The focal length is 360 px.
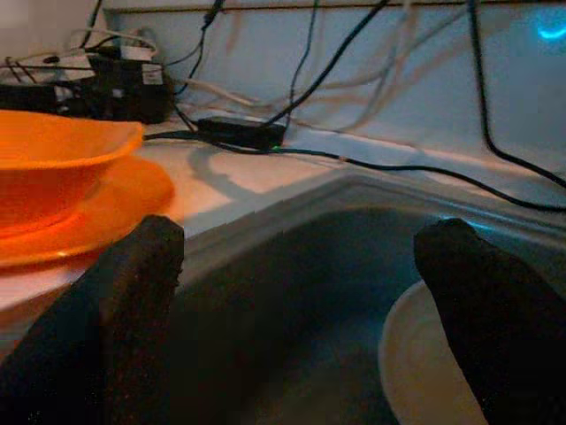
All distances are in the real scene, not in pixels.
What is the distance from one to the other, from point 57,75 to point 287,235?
2.198ft

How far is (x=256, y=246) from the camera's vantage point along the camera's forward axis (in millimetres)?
260

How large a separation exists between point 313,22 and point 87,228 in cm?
38.1

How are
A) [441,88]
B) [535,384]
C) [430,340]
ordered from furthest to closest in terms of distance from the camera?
[441,88], [430,340], [535,384]

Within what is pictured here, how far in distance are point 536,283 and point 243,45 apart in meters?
0.564

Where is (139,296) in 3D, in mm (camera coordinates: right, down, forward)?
(-29, 18, 71)

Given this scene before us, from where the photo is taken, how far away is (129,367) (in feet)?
0.219

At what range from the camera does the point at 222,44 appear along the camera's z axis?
58.1 cm

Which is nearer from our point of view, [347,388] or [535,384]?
[535,384]

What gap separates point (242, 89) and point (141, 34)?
11.48 inches

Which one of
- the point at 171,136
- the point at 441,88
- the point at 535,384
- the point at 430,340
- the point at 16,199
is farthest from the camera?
the point at 171,136

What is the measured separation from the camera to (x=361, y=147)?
1.573ft

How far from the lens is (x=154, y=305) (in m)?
0.078

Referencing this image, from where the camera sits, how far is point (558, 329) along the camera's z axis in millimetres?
60

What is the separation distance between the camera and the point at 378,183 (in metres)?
0.405

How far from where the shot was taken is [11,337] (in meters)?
0.154

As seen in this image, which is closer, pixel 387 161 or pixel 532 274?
pixel 532 274

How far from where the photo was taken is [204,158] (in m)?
0.458

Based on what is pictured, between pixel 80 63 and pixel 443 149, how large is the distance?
58.6 centimetres

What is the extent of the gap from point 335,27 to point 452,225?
16.88 inches

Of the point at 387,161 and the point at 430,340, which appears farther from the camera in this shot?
the point at 387,161

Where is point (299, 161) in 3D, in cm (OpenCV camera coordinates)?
(2.1, -5.9, 47.5)

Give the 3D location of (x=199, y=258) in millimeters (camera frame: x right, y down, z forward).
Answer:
(-54, 34, 228)
